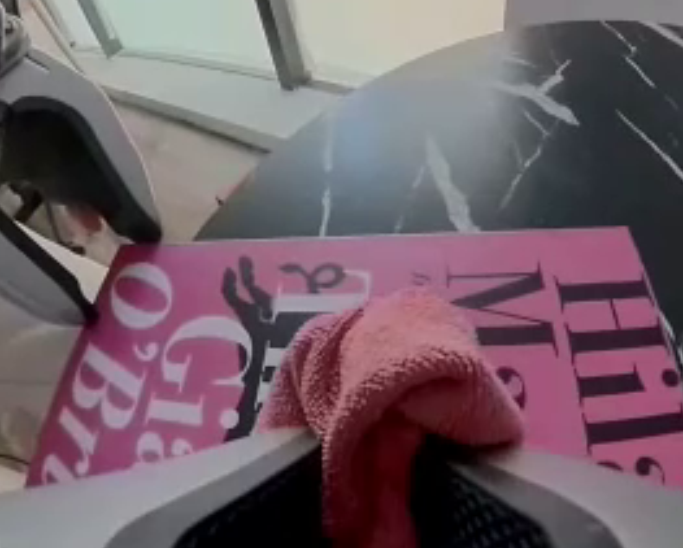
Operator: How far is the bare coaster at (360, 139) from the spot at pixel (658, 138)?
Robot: bare coaster not found
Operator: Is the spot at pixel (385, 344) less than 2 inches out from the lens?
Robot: no
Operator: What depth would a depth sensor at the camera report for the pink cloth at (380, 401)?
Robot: 3.4 inches
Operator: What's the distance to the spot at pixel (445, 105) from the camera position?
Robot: 10.3 inches
